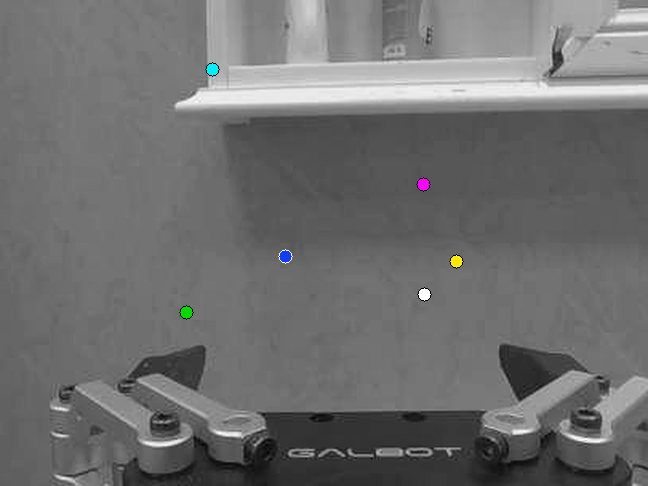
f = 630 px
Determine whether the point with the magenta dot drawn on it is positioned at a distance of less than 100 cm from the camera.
yes
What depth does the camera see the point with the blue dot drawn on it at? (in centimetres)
64.2
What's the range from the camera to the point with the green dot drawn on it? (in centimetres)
66.5
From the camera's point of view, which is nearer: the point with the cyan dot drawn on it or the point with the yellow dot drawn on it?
point with the cyan dot drawn on it
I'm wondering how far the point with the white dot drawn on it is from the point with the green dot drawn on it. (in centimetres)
24.9
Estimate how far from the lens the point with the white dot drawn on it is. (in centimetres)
62.8
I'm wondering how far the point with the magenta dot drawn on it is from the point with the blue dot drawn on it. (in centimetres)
15.6
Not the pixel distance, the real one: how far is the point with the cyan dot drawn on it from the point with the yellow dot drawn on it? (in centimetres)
29.5
